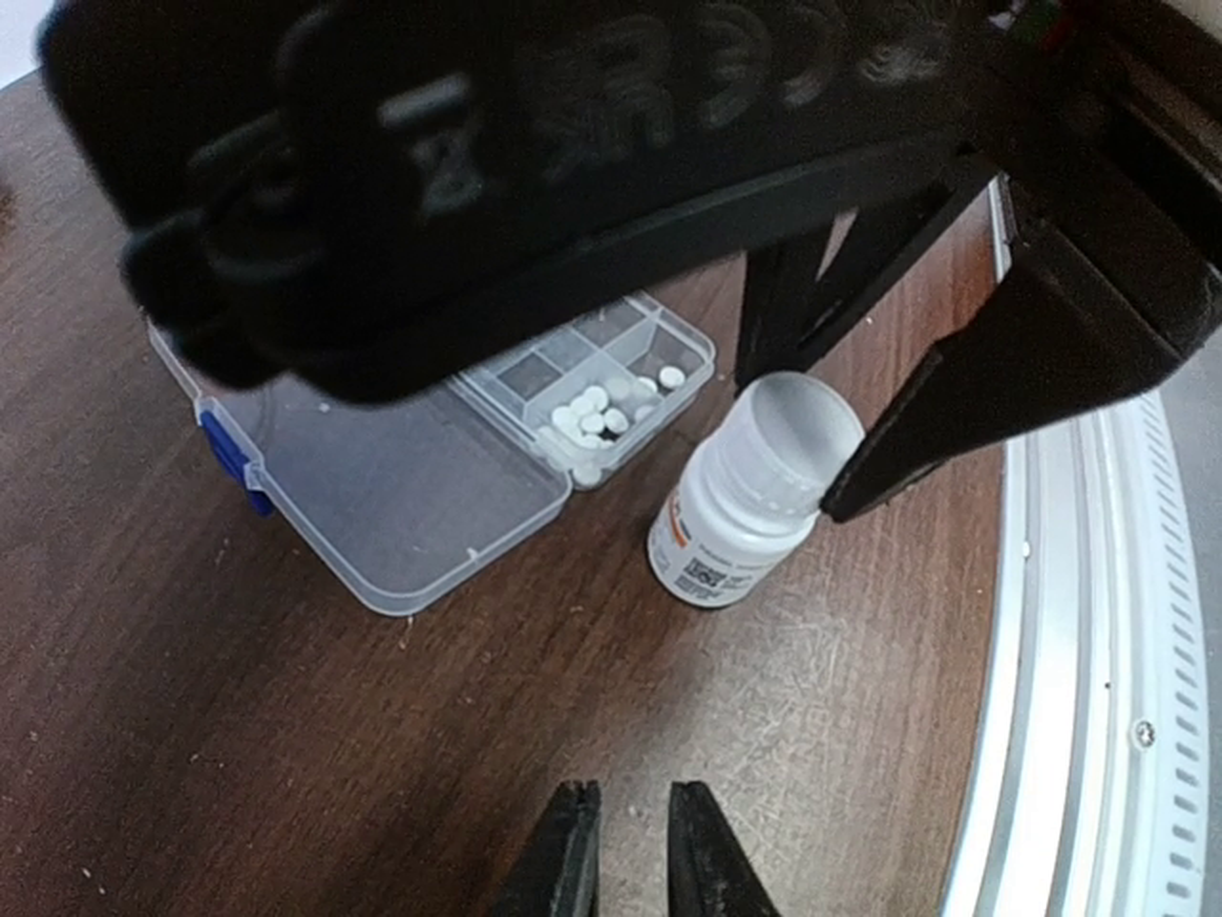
Prompt: Would the gripper, opening to 5 centimetres, be wide enough for the white bottle?
Response: yes

Prompt: So if the blue latch at <226, 449> were to go to where the white bottle at <739, 511> is, what's that move in the camera's left/right, up/down and forward/back? Give it in cm.
Response: right: 11.9 centimetres; down: 1.4 centimetres; forward: 0.3 centimetres

Prompt: The blue latch doesn't move. Which way, right or left, does the white cap at <787, 438> need to travel in the image to reach it?
Response: left

Prompt: which way does the white cap at <787, 438> need to move to get to the pill organizer at <409, 495>? left or right?
Response: left

